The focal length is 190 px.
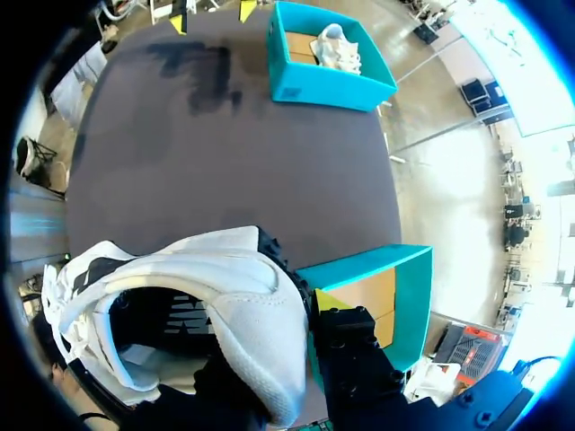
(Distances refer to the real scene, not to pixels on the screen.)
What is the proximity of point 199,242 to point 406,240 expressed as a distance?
6.025 ft

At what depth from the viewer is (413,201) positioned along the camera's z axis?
163.0 centimetres

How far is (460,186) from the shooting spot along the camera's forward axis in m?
2.016

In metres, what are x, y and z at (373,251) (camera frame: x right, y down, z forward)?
(0.183, 0.078, 0.446)

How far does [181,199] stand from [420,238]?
1.999m

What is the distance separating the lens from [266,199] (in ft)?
1.283

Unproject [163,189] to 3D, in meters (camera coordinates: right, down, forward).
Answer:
(-0.290, -0.066, 0.320)

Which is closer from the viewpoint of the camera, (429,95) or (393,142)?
(393,142)

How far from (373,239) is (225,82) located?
0.569 meters

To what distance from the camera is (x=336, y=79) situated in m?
0.326

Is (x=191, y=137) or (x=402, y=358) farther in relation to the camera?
(x=402, y=358)

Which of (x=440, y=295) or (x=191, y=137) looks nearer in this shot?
(x=191, y=137)

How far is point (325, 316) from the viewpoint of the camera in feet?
0.266

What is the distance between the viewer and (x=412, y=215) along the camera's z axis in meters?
1.621

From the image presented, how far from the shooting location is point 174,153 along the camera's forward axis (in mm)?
328

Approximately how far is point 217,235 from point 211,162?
30.1cm

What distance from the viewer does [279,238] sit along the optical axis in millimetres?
398
